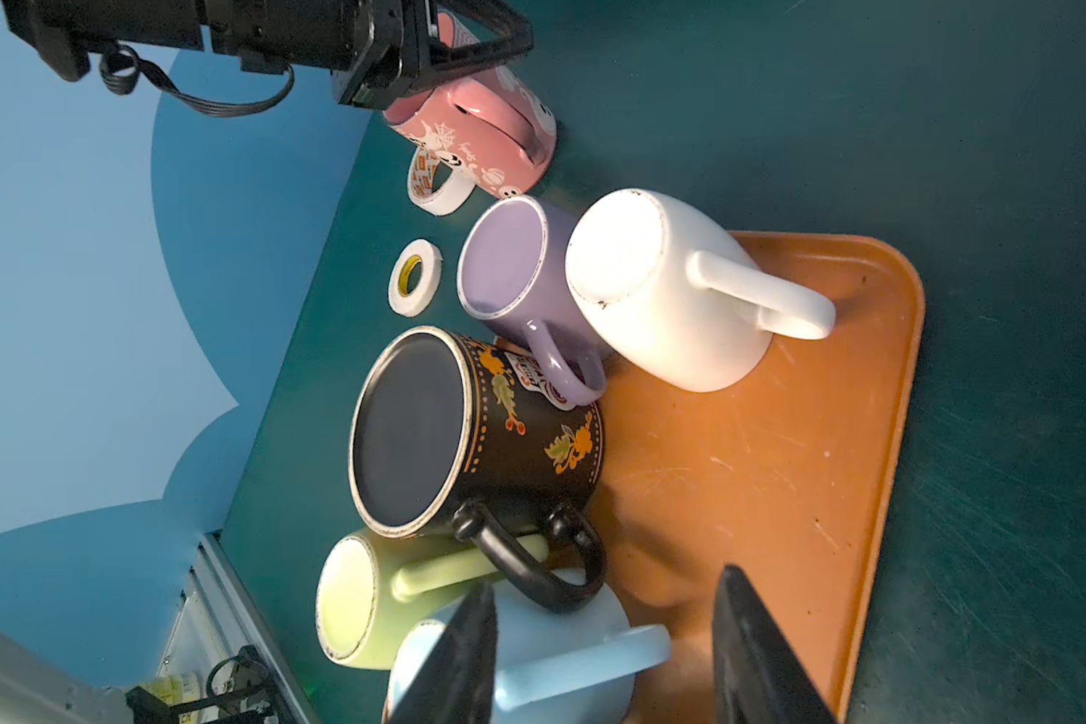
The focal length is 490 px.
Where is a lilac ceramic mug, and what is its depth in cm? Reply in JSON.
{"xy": [515, 294], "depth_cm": 27.0}
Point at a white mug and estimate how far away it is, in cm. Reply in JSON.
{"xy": [674, 294], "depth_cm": 20.5}
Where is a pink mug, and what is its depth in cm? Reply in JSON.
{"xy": [481, 122], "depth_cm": 36.6}
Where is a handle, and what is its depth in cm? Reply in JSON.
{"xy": [795, 309], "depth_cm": 20.9}
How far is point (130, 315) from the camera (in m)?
0.544
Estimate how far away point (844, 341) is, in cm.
24.4
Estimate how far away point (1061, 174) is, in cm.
21.2
